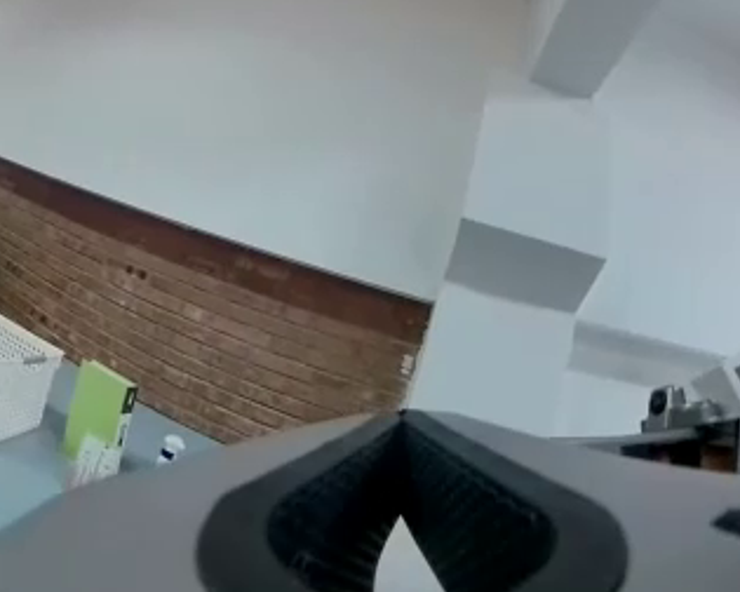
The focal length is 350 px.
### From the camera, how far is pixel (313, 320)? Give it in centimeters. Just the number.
120.7

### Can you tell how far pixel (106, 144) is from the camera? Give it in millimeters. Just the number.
1208

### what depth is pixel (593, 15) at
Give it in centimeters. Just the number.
61.9

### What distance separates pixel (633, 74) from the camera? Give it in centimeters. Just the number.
107.6

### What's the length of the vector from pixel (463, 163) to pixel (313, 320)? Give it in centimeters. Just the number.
73.6

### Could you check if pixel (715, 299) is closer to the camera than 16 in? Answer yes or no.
no

